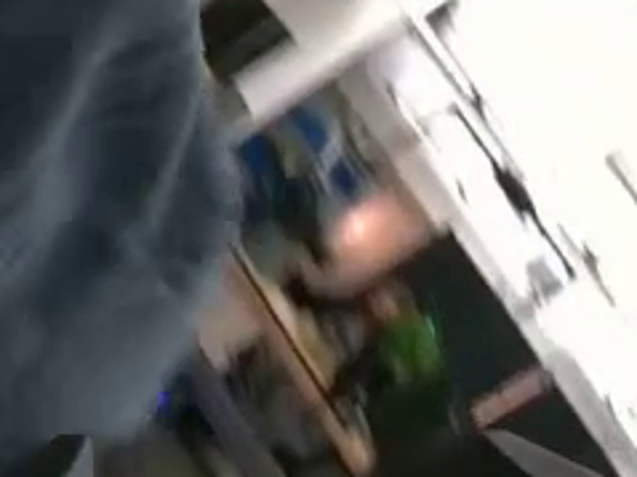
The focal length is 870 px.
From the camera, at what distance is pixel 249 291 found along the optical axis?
3.091 metres

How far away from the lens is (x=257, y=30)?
355.5 centimetres

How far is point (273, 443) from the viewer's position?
3131 mm

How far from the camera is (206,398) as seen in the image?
2.965m

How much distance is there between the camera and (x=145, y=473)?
10.610 ft

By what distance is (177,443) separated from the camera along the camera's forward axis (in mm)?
3231

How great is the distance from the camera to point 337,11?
16.438 feet

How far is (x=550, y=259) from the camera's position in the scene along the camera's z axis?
12.593 feet

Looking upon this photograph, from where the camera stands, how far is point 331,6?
500.4cm
